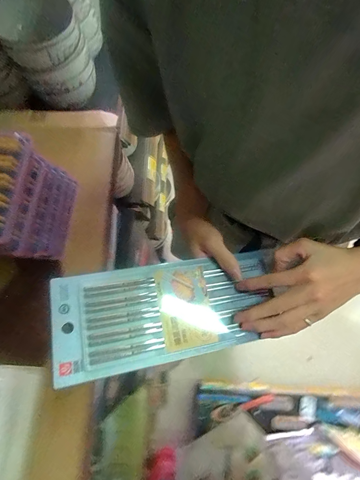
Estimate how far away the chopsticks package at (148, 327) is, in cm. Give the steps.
Edge pixels: (51, 326), (268, 296)
True size ≈ 27.2 cm
Size in the image = √((268 - 51)² + (326 - 296)²) = 219 px
Focal length ≈ 260 px
Distance = focal length · true size / size in the image = 260 · 27.2 / 219 = 32.3 cm
